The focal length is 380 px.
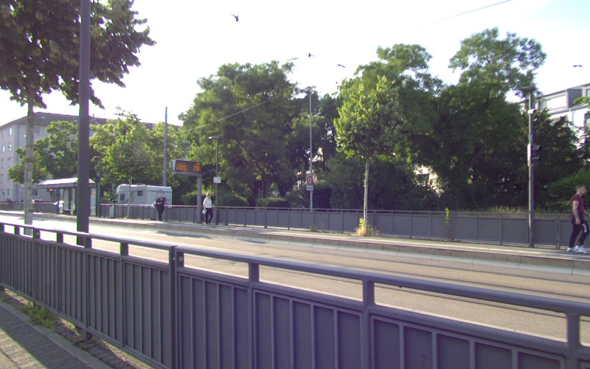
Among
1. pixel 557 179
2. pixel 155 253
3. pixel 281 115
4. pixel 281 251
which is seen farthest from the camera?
pixel 281 115

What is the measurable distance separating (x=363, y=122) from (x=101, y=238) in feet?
39.0

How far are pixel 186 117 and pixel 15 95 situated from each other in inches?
1093

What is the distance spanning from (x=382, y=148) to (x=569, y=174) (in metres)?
16.7

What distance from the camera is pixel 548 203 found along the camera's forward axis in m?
21.7

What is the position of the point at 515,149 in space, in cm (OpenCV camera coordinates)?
(1492, -234, 2667)

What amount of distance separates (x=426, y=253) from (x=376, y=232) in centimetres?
389

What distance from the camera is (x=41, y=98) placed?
20.8 feet

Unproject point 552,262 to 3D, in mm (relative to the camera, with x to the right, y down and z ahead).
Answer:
(5731, 1687, 8752)

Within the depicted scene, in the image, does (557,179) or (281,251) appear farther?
(557,179)

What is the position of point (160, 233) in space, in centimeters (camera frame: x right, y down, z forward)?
(-663, 233, 1866)

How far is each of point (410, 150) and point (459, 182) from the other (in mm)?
4575

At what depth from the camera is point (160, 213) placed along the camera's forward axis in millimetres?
23161

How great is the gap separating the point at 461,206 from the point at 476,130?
5.92 m

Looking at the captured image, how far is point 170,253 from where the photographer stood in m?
11.7

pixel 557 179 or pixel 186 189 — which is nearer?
pixel 557 179

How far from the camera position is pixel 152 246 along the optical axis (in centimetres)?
1328

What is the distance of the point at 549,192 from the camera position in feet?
74.4

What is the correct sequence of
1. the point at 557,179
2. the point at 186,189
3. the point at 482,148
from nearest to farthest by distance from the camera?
the point at 557,179 → the point at 482,148 → the point at 186,189

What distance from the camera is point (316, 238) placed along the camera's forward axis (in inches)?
524

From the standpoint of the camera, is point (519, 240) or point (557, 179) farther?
point (557, 179)

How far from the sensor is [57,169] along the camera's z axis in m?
51.6

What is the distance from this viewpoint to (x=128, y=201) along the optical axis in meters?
26.0
